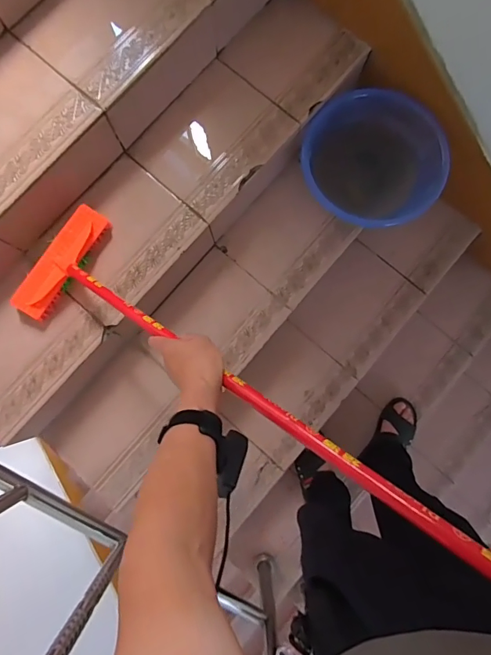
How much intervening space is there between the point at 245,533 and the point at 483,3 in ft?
4.563

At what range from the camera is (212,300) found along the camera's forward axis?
106.9 centimetres

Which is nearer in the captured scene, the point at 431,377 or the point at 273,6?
the point at 273,6

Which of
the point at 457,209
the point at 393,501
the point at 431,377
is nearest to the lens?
the point at 393,501

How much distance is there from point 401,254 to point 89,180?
853 millimetres

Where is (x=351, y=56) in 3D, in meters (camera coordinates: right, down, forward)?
(0.252, -0.648, 0.978)

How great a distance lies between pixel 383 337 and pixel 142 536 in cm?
101.2

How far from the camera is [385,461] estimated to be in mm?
1263

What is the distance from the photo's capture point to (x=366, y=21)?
3.025ft

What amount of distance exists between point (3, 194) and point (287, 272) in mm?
634

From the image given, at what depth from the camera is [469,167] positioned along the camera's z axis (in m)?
1.122

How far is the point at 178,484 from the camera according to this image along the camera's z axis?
1.315 ft

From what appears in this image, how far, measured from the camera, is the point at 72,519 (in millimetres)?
730

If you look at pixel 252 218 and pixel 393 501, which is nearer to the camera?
pixel 393 501

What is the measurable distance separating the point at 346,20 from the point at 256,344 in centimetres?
78.9

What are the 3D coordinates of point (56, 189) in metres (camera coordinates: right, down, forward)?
(-0.394, -0.288, 0.863)

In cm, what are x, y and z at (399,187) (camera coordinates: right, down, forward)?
(37.6, -34.7, 103.8)

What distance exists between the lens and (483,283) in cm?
136.0

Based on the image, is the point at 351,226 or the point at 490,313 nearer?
the point at 351,226

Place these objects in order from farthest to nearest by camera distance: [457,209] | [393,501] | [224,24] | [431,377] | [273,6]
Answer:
[431,377] → [457,209] → [273,6] → [224,24] → [393,501]

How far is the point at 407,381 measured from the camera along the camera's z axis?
1400mm

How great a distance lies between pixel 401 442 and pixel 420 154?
2.583 feet

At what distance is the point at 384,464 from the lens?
4.126ft
